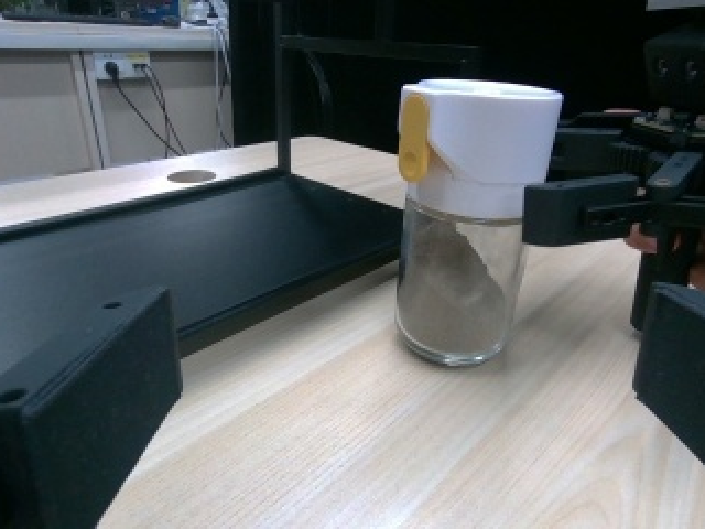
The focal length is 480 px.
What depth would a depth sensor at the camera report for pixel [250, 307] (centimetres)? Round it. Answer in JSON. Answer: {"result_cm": 25}
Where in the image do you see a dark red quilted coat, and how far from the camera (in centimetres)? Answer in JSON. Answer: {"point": null, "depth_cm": null}
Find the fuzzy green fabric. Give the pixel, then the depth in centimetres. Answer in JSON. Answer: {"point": null, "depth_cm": null}
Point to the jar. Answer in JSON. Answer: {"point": [463, 274]}
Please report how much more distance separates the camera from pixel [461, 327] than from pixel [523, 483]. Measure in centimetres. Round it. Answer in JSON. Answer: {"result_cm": 5}
